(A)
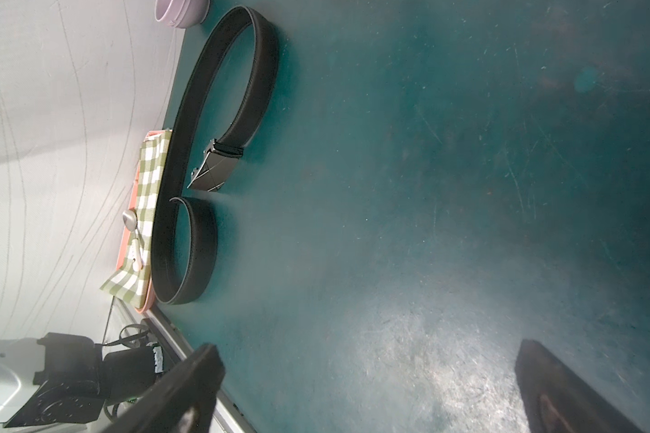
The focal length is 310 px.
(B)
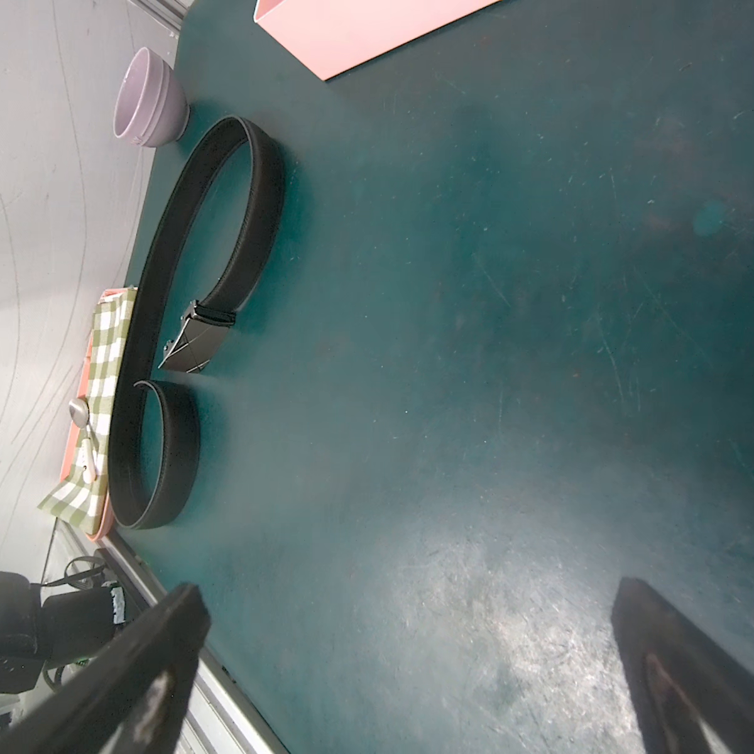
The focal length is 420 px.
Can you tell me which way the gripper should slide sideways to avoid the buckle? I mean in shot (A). Right
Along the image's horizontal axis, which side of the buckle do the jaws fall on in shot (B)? Right
